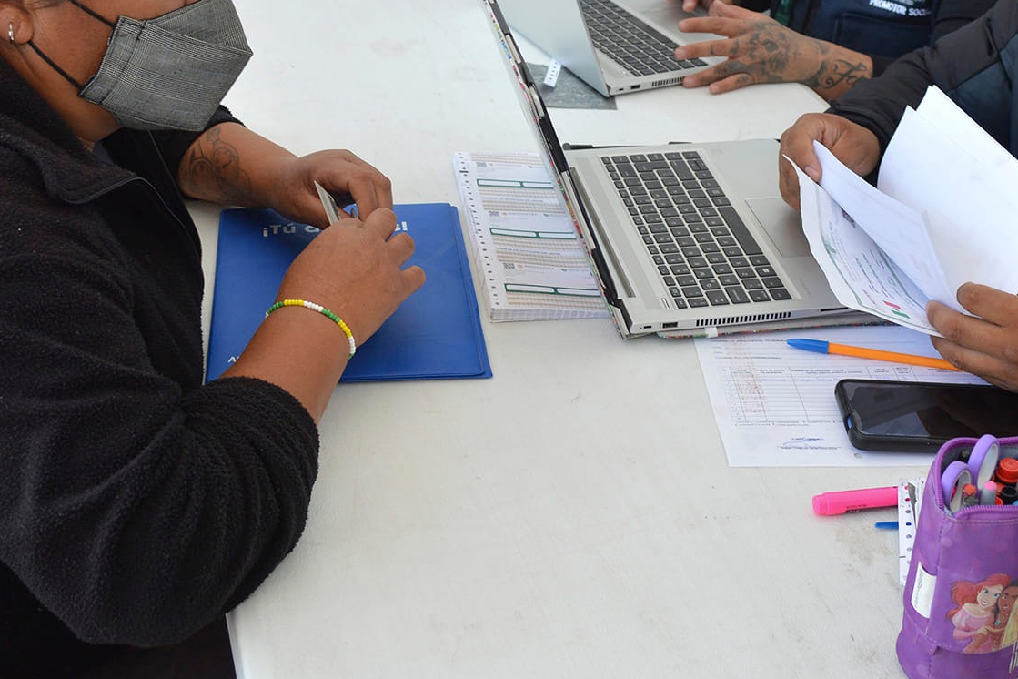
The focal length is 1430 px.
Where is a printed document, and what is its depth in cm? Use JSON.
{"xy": [801, 395], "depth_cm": 107.5}
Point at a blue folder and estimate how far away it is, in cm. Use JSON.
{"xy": [405, 329], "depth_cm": 111.8}
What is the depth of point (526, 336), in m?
1.13
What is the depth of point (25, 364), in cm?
83.2
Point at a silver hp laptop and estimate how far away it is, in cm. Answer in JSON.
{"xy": [679, 222], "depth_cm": 125.2}
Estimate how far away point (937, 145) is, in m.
1.17
